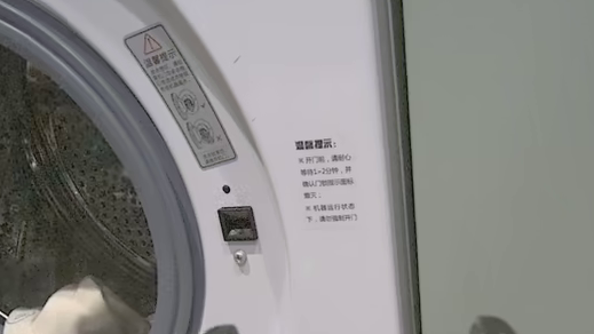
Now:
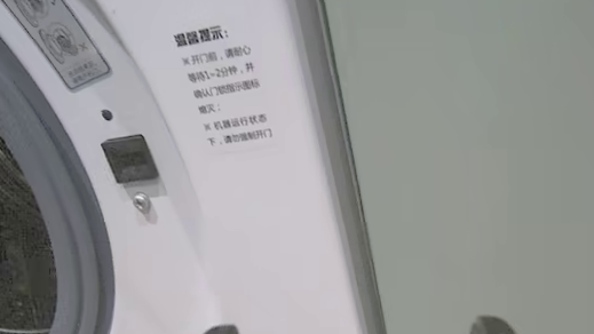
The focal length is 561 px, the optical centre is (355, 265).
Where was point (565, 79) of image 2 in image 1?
[584, 201]
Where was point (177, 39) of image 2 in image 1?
[297, 144]
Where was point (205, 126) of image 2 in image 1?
[306, 207]
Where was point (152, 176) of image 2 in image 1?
[253, 238]
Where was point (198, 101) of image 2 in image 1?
[304, 189]
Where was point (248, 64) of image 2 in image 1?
[347, 167]
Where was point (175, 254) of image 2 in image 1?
[258, 301]
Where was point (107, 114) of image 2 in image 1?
[226, 189]
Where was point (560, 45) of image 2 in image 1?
[581, 177]
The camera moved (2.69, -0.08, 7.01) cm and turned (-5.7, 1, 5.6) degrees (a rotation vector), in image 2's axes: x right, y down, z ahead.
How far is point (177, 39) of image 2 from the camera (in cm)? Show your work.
Match in image 1: (297, 144)
Lens distortion: small
With the camera's turn undone = (297, 144) rotated by (5.7, -1, -5.6) degrees = (271, 91)
Disparity in x = 271 - 177 = 94 px
Pixels from centre = 271 - 355 = -84 px
Depth = (focal length * move right - pixels from centre * move ahead) / disparity = (561 * 2.69 - (-84) * 7.01) / 94 = (1509.09 - (-588.84)) / 94 = 2097.93 / 94 = 22.3 cm
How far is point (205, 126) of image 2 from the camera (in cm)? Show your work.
Match in image 1: (306, 207)
Lens distortion: small
With the camera's turn undone = (306, 207) rotated by (5.7, -1, -5.6) degrees = (287, 155)
Disparity in x = 287 - 205 = 82 px
Pixels from centre = 287 - 355 = -68 px
Depth = (focal length * move right - pixels from centre * move ahead) / disparity = (561 * 2.69 - (-68) * 7.01) / 82 = (1509.09 - (-476.68)) / 82 = 1985.77 / 82 = 24.2 cm
